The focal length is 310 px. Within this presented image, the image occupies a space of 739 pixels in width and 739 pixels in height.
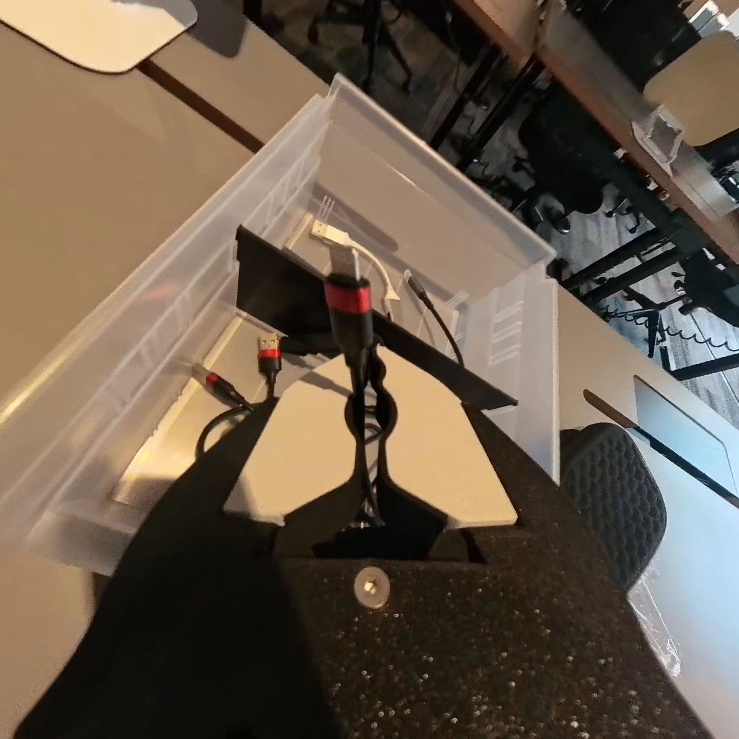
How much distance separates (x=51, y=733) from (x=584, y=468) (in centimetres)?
35.5

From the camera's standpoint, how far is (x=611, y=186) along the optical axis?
3.265 meters

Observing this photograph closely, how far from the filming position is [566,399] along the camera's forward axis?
382 mm

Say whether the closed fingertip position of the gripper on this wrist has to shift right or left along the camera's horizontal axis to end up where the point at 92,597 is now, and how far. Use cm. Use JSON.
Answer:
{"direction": "left", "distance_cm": 13.2}

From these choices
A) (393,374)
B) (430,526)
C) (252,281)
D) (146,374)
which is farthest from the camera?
(252,281)

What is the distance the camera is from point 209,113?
0.913 feet

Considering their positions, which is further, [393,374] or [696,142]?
[696,142]

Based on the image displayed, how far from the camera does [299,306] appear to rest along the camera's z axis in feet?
0.634

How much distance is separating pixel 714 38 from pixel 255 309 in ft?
5.492

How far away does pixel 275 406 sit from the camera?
92 mm

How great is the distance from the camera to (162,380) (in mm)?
158

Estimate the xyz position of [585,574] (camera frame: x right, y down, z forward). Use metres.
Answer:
(0.039, 0.037, 0.056)

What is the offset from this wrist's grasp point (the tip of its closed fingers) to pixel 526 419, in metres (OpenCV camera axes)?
(0.099, 0.040, 0.053)

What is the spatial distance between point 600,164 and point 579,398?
1.356 metres

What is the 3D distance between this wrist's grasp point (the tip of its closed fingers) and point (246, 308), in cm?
11.4

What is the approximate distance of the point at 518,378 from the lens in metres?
0.221

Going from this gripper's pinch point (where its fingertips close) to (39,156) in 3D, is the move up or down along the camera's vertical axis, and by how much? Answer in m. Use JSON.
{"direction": "up", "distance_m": 0.131}

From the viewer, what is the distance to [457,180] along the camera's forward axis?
23.3cm

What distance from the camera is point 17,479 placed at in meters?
0.094

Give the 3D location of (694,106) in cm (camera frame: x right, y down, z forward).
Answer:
(115.7, -93.5, 110.4)

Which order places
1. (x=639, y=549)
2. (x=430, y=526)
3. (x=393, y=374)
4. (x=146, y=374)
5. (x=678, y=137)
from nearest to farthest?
1. (x=430, y=526)
2. (x=393, y=374)
3. (x=146, y=374)
4. (x=639, y=549)
5. (x=678, y=137)

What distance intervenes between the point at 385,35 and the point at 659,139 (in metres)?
1.646

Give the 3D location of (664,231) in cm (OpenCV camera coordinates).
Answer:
(127.6, -59.6, 133.9)

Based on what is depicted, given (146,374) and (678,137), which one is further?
(678,137)

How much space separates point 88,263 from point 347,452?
0.224 meters

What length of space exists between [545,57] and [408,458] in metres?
1.517

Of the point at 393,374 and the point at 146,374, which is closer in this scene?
the point at 393,374
